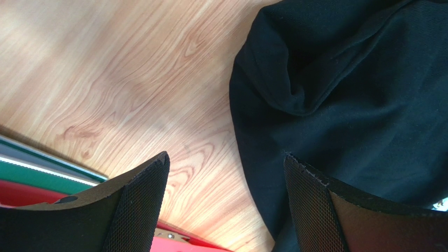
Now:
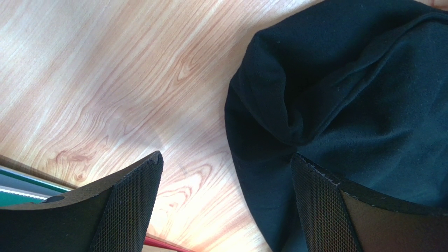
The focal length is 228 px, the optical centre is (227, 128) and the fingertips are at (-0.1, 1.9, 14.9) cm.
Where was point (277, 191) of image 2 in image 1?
[277, 170]
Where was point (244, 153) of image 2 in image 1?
[247, 129]
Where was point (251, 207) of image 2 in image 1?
[251, 187]
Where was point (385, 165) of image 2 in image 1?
[382, 139]
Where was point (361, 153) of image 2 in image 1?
[359, 128]
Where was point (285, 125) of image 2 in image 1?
[288, 94]
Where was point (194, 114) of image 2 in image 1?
[199, 91]
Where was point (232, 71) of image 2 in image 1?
[237, 48]
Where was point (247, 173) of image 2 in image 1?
[251, 149]
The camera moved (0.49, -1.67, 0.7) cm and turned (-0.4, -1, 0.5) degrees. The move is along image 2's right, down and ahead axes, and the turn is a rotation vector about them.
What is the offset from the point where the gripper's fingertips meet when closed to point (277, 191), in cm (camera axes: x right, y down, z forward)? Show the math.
Same point in image 1: (277, 170)
Lens distortion: small
Without the rotation = (277, 170) rotated by (0.4, 1, -0.5) degrees = (281, 168)
Shift in y = 168 - 191 = -23 px
Pixels from centre = 168 - 128 = 40 px
Depth = (focal length * move down - pixels from centre * move ahead) / shift = (228 * (-1.67) - 40 * 0.7) / (-23) = (-380.76 - 28) / (-23) = -408.76 / (-23) = 17.8 cm
Right of the camera = (x - centre x) * depth / focal length = (277 - 227) * 17.8 / 228 = 3.9 cm
Down from the camera = (y - centre y) * depth / focal length = (191 - 128) * 17.8 / 228 = 4.9 cm
Offset = (right, down, depth) - fingertips = (3.9, 4.9, 17.8) - (-0.1, 1.9, 14.9) = (4.0, 3.0, 2.9) cm
Between the fingers? no
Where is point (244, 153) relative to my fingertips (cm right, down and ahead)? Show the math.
Same point in image 1: (247, 129)
Lens distortion: small
Without the rotation = (247, 129) rotated by (0.4, 1, -0.5) degrees = (251, 127)
Shift in y = 127 - 153 = -26 px
Pixels from centre = 127 - 128 = -1 px
Depth = (focal length * move down - pixels from centre * move ahead) / shift = (228 * (-1.67) - (-1) * 0.7) / (-26) = (-380.76 - (-0.7)) / (-26) = -380.06 / (-26) = 14.6 cm
Right of the camera = (x - centre x) * depth / focal length = (244 - 227) * 14.6 / 228 = 1.1 cm
Down from the camera = (y - centre y) * depth / focal length = (153 - 128) * 14.6 / 228 = 1.6 cm
Offset = (right, down, depth) - fingertips = (1.1, 1.6, 14.6) - (-0.1, 1.9, 14.9) = (1.2, -0.3, -0.3) cm
Between the fingers? yes
